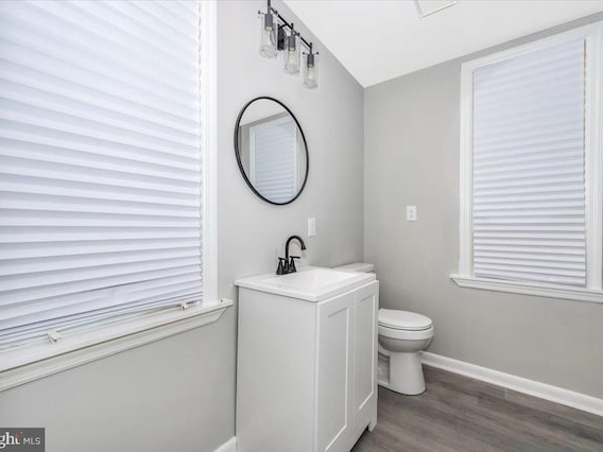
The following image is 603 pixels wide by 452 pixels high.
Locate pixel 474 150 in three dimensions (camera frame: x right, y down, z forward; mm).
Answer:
(1339, -588, 2125)

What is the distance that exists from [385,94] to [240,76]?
1.56 metres

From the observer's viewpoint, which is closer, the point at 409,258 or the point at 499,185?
the point at 499,185

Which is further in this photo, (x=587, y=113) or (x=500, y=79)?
(x=500, y=79)

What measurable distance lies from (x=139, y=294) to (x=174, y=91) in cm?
88

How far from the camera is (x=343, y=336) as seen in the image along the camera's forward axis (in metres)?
1.32

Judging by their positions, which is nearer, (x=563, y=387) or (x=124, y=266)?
(x=124, y=266)

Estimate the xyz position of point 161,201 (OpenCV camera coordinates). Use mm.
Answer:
(-588, -106, 1208)

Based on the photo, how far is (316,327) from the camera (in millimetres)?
1162

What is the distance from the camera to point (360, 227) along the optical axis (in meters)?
2.65

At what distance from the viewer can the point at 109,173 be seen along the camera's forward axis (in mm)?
1055

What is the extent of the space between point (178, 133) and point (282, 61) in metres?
0.90

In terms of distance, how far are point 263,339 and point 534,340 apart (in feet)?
6.22

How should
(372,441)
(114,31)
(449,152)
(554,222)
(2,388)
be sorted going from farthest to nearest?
(449,152) → (554,222) → (372,441) → (114,31) → (2,388)

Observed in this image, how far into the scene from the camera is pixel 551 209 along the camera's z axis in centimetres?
183

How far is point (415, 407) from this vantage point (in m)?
1.80

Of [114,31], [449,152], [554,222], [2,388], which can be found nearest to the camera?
[2,388]

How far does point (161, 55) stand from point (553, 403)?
2.99 m

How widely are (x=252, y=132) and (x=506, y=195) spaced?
1.84 meters

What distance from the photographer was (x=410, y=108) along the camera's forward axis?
2407 millimetres

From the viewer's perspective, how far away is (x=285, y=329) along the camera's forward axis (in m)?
1.27

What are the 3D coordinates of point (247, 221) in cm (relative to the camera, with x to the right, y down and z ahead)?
(-29, -3, 156)

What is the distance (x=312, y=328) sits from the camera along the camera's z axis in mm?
1175
